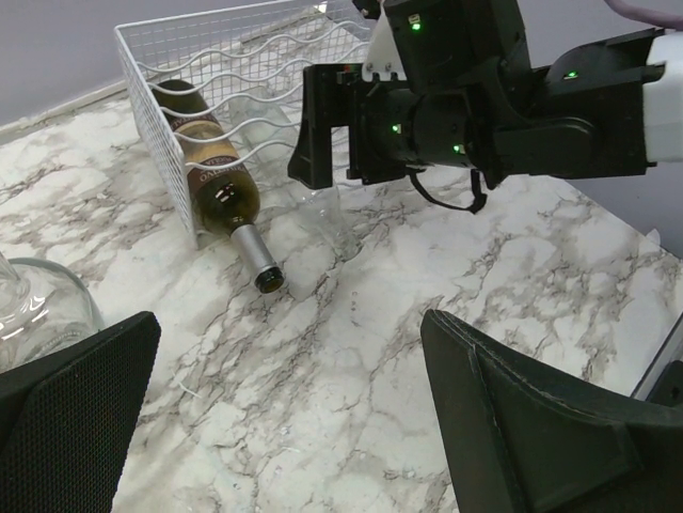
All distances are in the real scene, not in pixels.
From the spot at [70, 339], how far is the spot at [273, 144]? Roughly is fine. Write numbers in words.
Thirty-eight centimetres
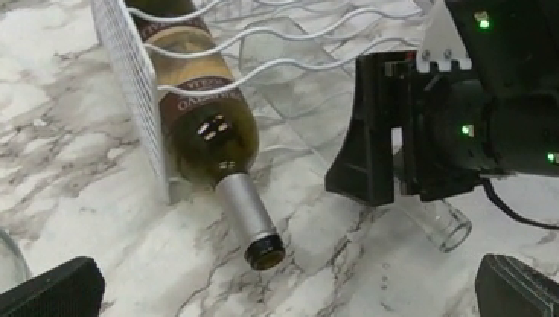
From the spot at [253, 72], how far is the spot at [174, 55]? Roughly is fine. Write numbers in words.
Fifteen centimetres
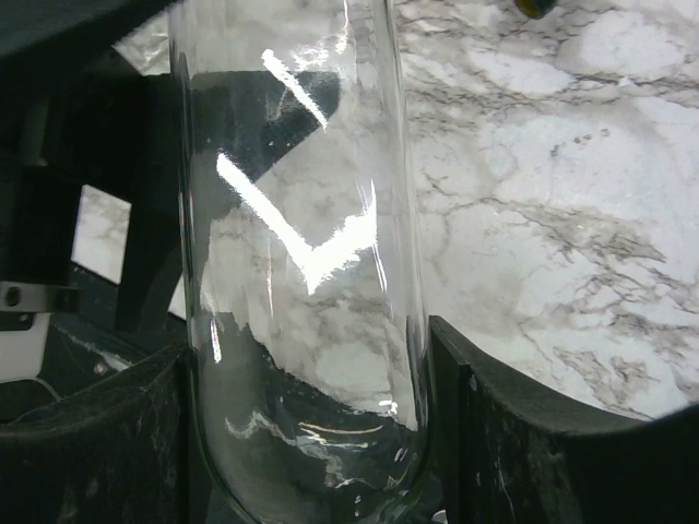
From the spot at [575, 206], how far is the spot at [468, 310]? Roughly is fine. Write numbers in words.
Eleven centimetres
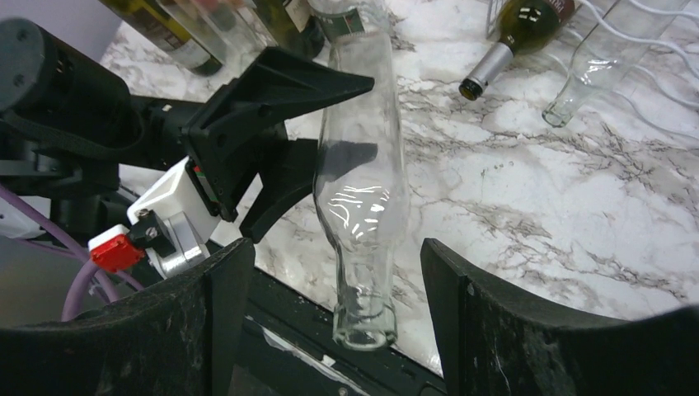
From the spot at [43, 304], how far is the spot at [571, 85]? Roughly is fine. Write numbers in words.
Eighty-five centimetres
